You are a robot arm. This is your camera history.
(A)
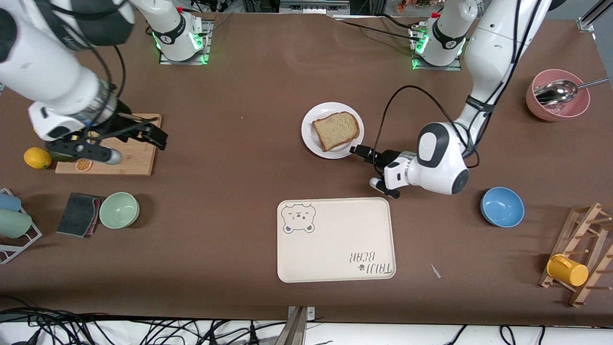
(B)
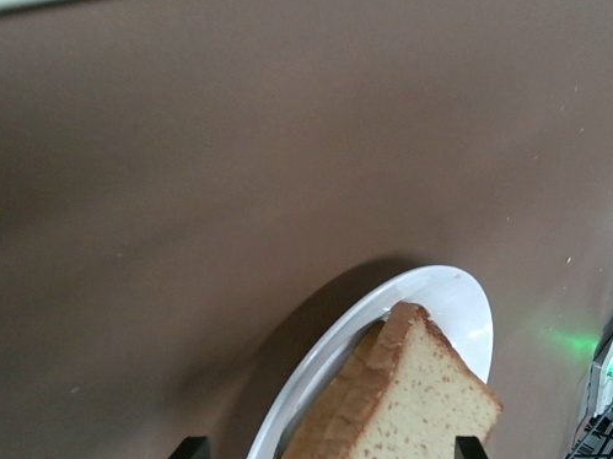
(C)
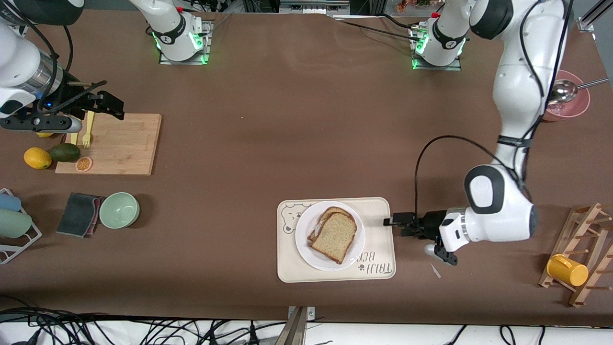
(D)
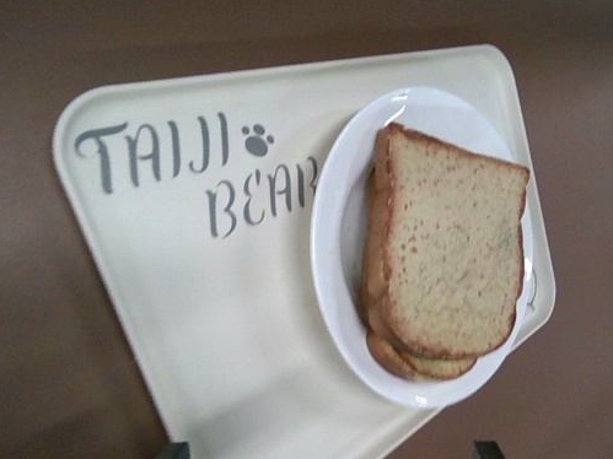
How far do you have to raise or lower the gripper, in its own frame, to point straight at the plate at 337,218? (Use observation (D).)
0.084 meters up
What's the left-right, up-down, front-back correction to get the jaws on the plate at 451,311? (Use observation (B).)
0.067 meters to the right, 0.025 meters up, 0.142 meters forward
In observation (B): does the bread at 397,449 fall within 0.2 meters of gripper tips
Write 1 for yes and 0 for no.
1
